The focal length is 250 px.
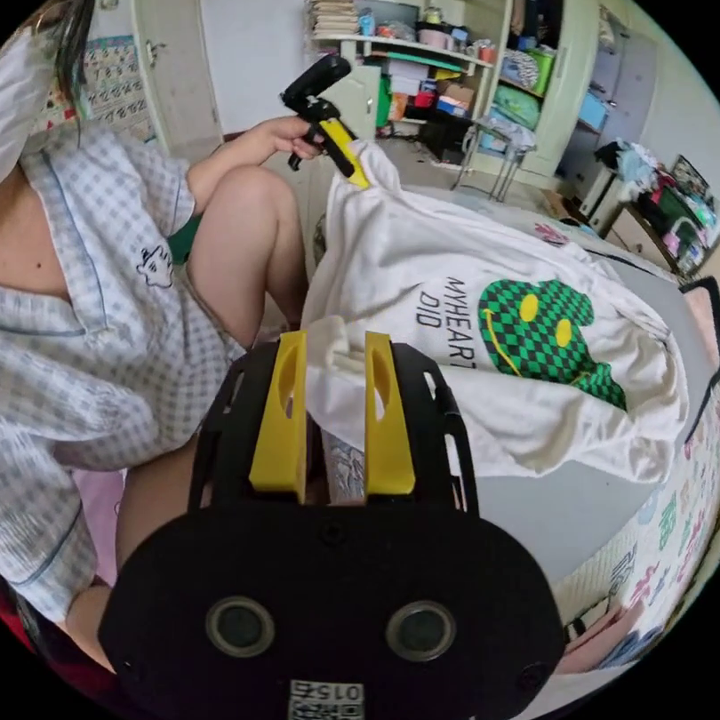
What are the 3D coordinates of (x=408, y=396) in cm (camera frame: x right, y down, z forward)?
(1.7, 1.3, 8.7)

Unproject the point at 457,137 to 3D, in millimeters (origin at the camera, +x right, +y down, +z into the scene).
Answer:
(788, -1637, 1353)

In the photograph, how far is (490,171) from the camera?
1655mm

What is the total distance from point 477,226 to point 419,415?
1.131ft

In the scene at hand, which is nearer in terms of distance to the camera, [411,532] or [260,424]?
[411,532]

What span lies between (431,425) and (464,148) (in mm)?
1983

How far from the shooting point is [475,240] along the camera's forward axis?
11.78 inches

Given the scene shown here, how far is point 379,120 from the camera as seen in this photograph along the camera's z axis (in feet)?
4.59

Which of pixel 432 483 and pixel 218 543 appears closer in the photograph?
pixel 218 543

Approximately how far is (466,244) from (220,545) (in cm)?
35.8

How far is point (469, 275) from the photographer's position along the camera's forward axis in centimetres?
27.4

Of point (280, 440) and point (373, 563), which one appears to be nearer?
point (373, 563)

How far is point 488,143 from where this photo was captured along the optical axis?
1.49 m

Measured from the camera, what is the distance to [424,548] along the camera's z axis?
0.04 meters

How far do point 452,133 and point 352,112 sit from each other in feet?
2.55

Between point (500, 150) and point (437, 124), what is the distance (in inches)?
24.96

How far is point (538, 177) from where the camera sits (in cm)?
160.6

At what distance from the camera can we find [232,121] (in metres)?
1.48

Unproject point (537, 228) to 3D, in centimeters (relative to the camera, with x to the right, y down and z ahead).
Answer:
(35.2, -24.2, 37.9)

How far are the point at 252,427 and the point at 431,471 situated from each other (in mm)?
54

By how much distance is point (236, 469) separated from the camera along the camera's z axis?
0.200 feet
